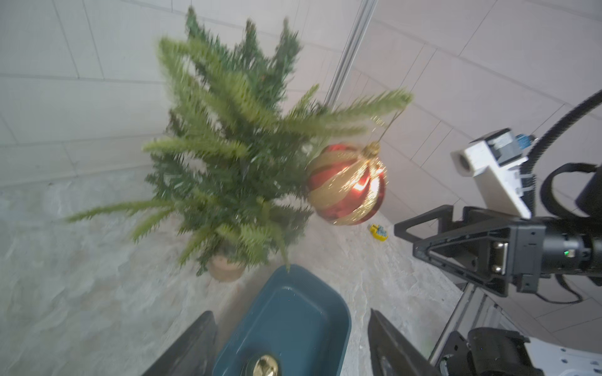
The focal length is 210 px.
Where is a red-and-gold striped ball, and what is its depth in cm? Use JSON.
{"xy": [348, 171], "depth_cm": 17.8}
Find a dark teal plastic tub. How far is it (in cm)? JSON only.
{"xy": [295, 324], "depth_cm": 40.0}
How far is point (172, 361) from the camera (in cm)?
6.4
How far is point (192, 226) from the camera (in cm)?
25.4
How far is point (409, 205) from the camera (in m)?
0.731
